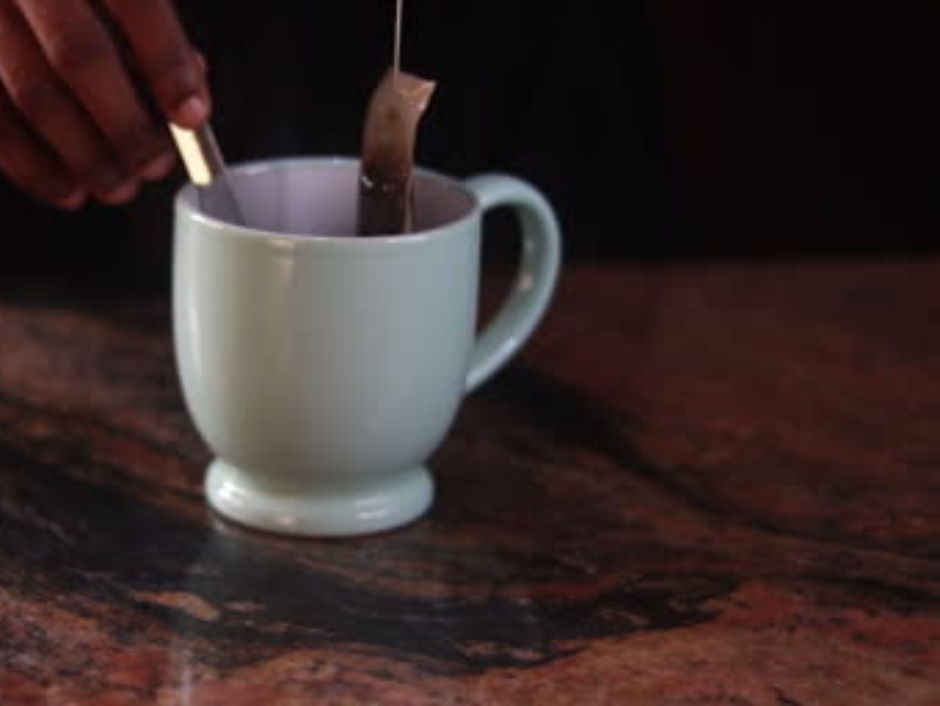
Query: What length does the mug rim have?
A) 4.7 cm B) 9.3 cm C) 18.6 cm
Result: B
Query: Grasp planning: width of the white ceramic mug?
A) 7.8 cm B) 4.8 cm C) 12.8 cm
Result: C
Query: If you measured the mug base with a tape, what would you get along its longest side?
A) 66.8 cm B) 14.8 cm C) 6.9 cm D) 31.4 cm
Result: C
Query: Estimate the distance that separates the tea bag located at (x=390, y=155) and the mug rim located at (x=326, y=238).
A) 5.3 cm B) 7.7 cm C) 3.6 cm D) 11.3 cm
Result: C
